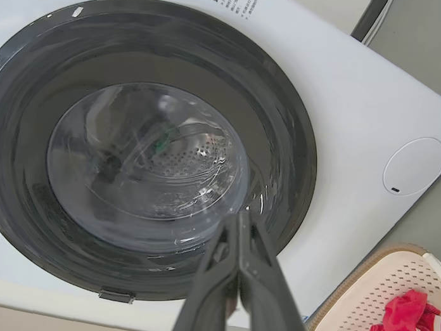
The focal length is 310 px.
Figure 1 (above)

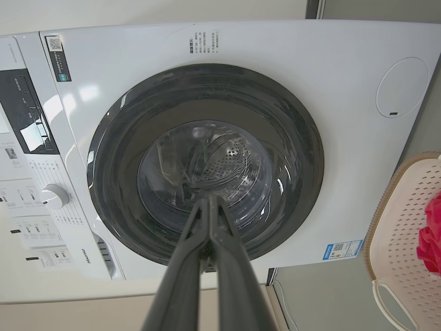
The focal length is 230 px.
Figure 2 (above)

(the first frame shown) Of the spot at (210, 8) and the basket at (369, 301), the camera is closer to the spot at (210, 8).
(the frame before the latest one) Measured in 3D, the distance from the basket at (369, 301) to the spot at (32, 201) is 21.5 in.
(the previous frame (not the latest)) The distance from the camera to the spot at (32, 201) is 18.5 in.
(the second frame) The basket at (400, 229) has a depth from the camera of 18.0 in.
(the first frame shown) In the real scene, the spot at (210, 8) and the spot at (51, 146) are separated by 11.3 in, point to point.
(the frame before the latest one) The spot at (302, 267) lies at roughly 23.7 in from the camera.
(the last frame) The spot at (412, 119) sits 18.3 in from the camera.
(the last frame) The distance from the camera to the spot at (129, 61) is 14.2 in.
